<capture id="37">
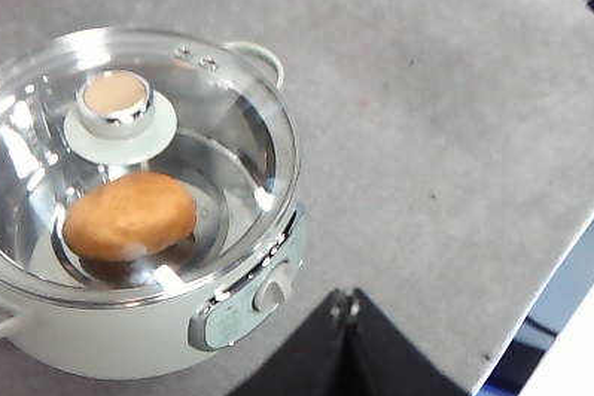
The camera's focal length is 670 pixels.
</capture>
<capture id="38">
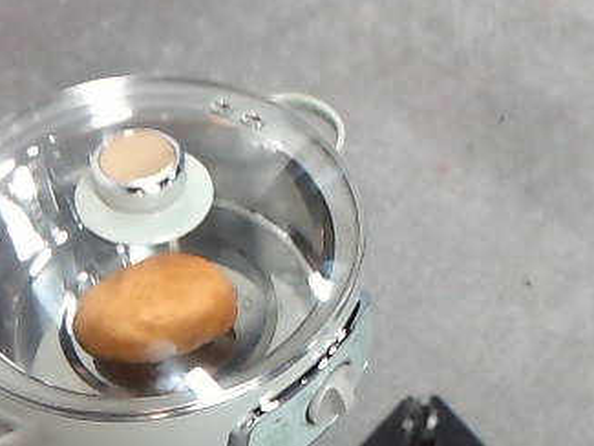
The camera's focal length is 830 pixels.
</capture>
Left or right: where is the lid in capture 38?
left
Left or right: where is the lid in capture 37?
left
